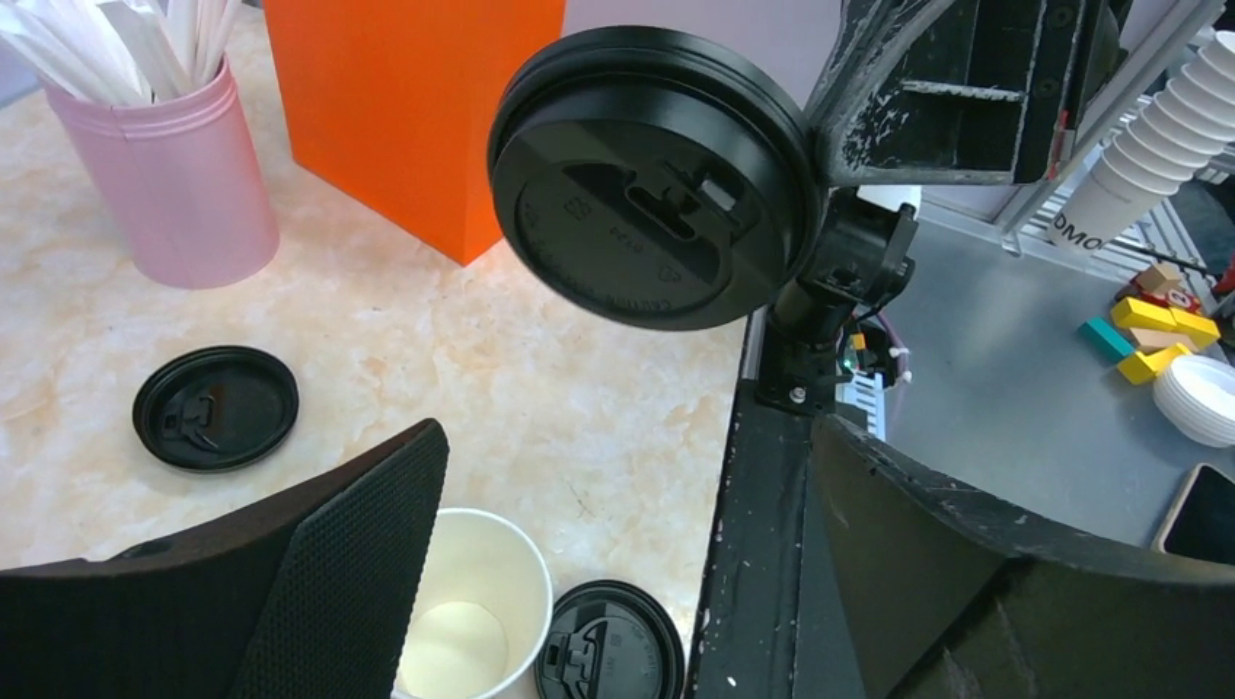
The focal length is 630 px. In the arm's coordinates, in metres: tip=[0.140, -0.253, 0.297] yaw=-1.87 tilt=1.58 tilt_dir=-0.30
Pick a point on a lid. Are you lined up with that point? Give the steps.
Lid: at (216, 404)
Going straight down, the gripper lands: below the picture
Error right in the picture ≈ -0.235 m
Error up in the picture ≈ 0.162 m
Picture right, in the arm's axes = (cos(yaw), sin(yaw)) = (cos(-1.87), sin(-1.87)) = (-0.295, -0.956)
Picture up, in the arm's axes = (-sin(yaw), cos(yaw)) = (0.956, -0.295)
Move = error right × picture right + error up × picture up = -0.235 × (-0.295, -0.956) + 0.162 × (0.956, -0.295) = (0.224, 0.177) m
New position = tip + move = (0.140, -0.253) + (0.224, 0.177) = (0.364, -0.076) m
Length of the move = √(0.224² + 0.177²) = 0.285 m
Lined up (within 0.02 m)? 0.285 ≥ 0.02, so no
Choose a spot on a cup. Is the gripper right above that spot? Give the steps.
Cup: at (169, 159)
Going straight down, the gripper lands: below the picture
Error right in the picture ≈ -0.278 m
Error up in the picture ≈ 0.276 m
Picture right, in the arm's axes = (cos(yaw), sin(yaw)) = (cos(-1.87), sin(-1.87)) = (-0.295, -0.956)
Picture up, in the arm's axes = (-sin(yaw), cos(yaw)) = (0.956, -0.295)
Move = error right × picture right + error up × picture up = -0.278 × (-0.295, -0.956) + 0.276 × (0.956, -0.295) = (0.346, 0.184) m
New position = tip + move = (0.140, -0.253) + (0.346, 0.184) = (0.486, -0.069) m
Length of the move = √(0.346² + 0.184²) = 0.392 m
Lined up (within 0.02 m)? 0.392 ≥ 0.02, so no
